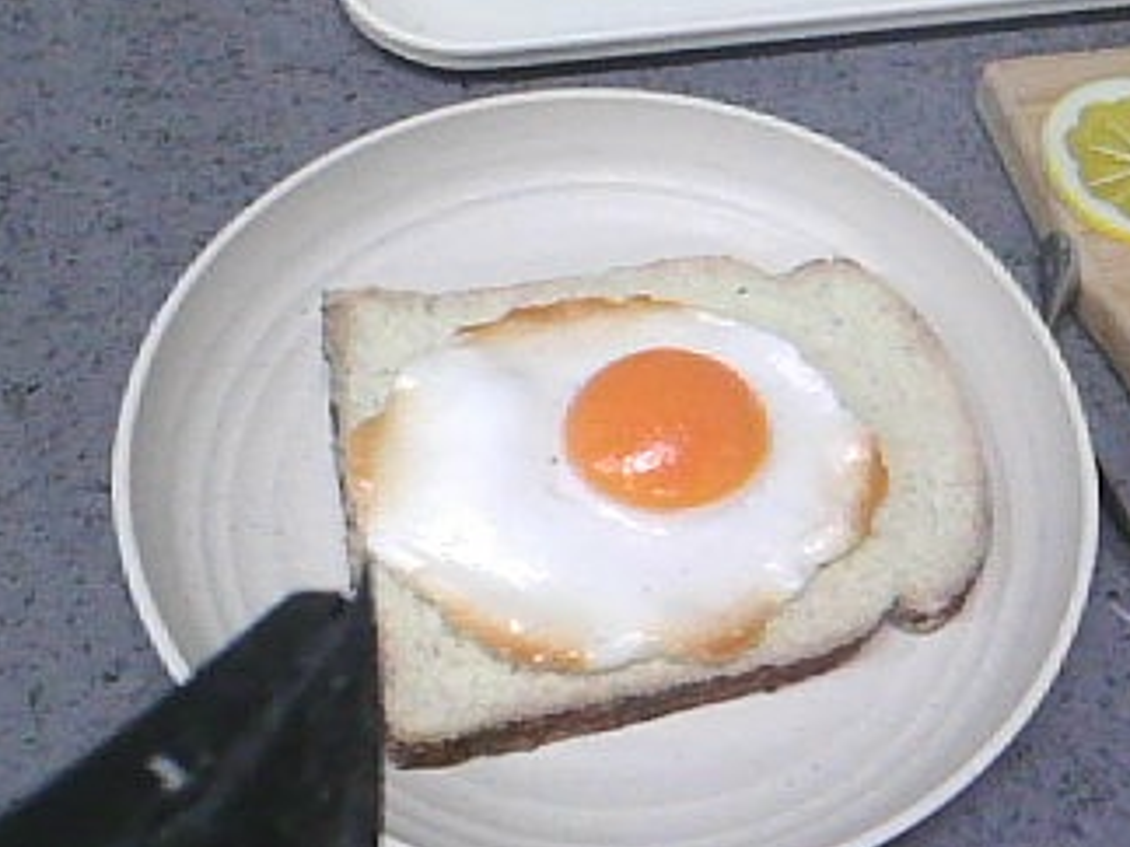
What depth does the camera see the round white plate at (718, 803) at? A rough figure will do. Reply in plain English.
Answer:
Along the camera's viewing axis, the round white plate at (718, 803) is 33 cm out.
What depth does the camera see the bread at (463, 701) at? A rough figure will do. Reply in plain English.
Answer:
Along the camera's viewing axis, the bread at (463, 701) is 32 cm out.
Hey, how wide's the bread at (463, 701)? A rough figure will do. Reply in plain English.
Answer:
Measured across, the bread at (463, 701) comes to 13 cm.
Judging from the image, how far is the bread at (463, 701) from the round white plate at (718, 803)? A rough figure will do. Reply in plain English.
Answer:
A string stretched from the bread at (463, 701) to the round white plate at (718, 803) would measure 5 cm.
